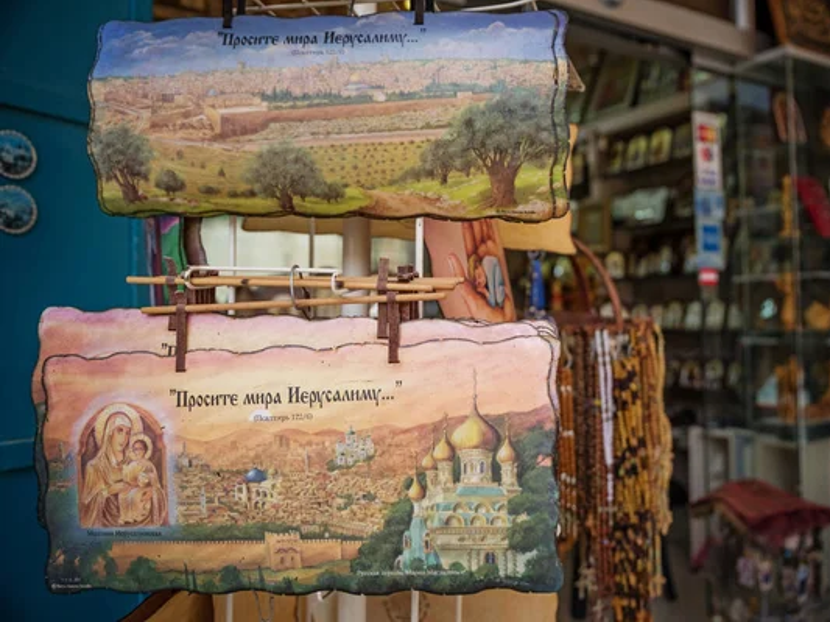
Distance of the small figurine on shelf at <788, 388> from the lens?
2.9 meters.

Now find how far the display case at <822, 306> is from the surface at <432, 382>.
2.0 meters.

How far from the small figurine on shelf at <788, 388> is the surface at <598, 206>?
1.2 meters.

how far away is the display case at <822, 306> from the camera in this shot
3.0 meters.

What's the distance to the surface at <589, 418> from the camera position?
1.9 meters.

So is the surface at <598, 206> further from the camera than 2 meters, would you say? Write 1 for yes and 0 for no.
1

